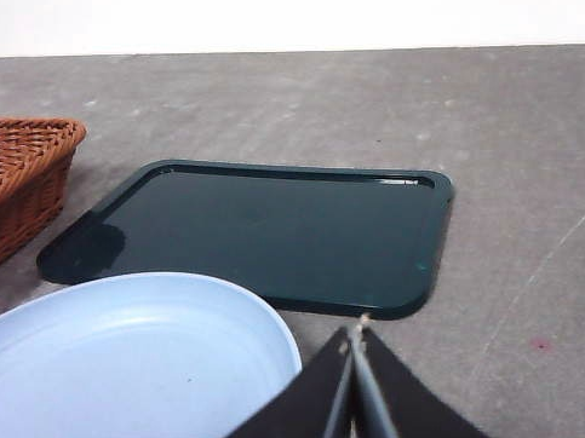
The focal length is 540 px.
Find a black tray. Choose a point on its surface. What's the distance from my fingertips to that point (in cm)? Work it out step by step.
Where the fingertips would meet: at (353, 340), depth ~ 13.4 cm
Black tray: at (321, 240), depth ~ 36.3 cm
Forward = object depth - fingertip depth = 36.3 - 13.4 = 22.9 cm
Right of the fingertips ~ -2.1 cm
Down from the fingertips ~ -2.3 cm
Distance = sqrt(forward**2 + right**2 + down**2) = sqrt(22.9**2 + (-2.1)**2 + (-2.3)**2) = 23.1 cm
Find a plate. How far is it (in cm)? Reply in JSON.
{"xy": [138, 358], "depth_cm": 29.7}
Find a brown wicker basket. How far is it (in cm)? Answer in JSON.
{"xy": [0, 207], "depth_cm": 35.0}
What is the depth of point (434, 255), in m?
0.337
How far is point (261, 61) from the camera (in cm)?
73.8
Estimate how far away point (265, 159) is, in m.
0.483
